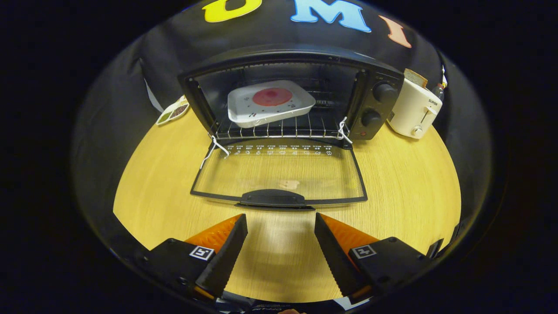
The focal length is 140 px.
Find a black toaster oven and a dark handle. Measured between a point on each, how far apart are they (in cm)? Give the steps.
Black toaster oven: at (375, 104), depth ≈ 16.6 cm
Dark handle: at (272, 198), depth ≈ 16.6 cm
Gap across the image ≈ 21.7 cm
Depth gap = 16.6 - 16.6 = 0.0 cm
Distance = sqrt(gap across the image^2 + depth gap^2) = sqrt(21.7^2 + 0.0^2) = 21.7 cm
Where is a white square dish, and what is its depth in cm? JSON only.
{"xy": [267, 104], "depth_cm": 22.0}
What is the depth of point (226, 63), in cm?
12.1
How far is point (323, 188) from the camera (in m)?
0.208
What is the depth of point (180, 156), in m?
0.260
